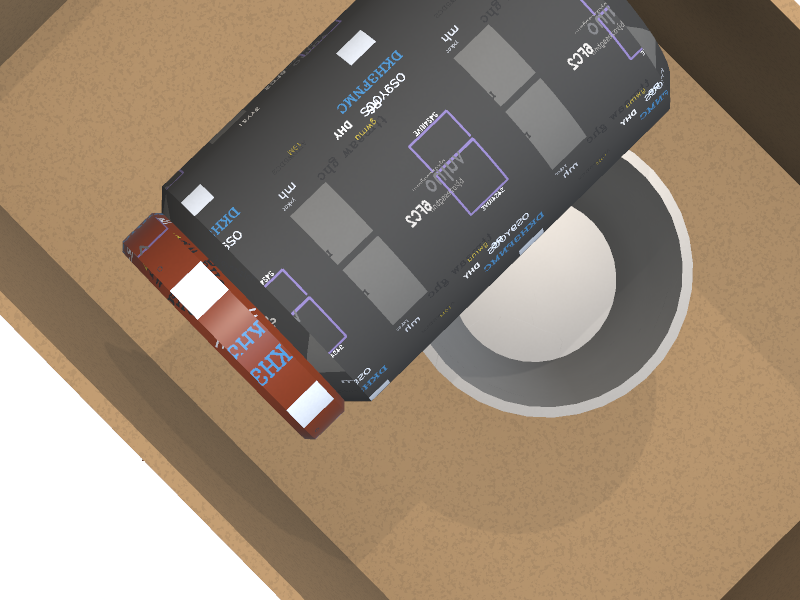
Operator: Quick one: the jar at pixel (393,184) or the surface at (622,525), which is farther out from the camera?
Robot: The surface at (622,525).
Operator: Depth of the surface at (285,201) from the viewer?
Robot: 571 millimetres.
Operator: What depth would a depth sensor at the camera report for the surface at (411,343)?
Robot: 592 millimetres.
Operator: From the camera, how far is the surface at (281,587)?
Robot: 568 millimetres.
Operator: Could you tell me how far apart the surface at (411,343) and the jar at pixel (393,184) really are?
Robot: 46 millimetres.
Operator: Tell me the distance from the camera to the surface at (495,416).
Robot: 735 millimetres.
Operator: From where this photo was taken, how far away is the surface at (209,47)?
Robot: 739 millimetres.
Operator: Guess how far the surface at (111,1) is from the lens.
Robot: 740 millimetres.
